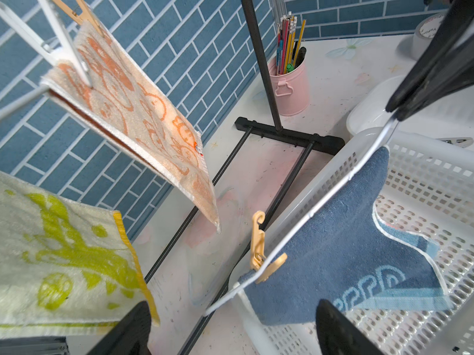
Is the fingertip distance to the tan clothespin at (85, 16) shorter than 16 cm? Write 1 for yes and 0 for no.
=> 0
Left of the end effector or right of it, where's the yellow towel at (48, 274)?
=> left
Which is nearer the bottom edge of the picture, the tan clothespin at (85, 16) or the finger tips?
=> the finger tips
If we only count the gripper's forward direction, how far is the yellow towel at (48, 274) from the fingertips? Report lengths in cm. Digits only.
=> 8.2
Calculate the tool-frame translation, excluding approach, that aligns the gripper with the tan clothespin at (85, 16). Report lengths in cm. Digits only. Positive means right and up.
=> [-18.1, 15.6]
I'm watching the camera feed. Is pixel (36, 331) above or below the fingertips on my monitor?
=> below
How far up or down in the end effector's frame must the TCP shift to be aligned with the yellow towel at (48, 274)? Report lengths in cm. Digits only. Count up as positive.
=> -7.4
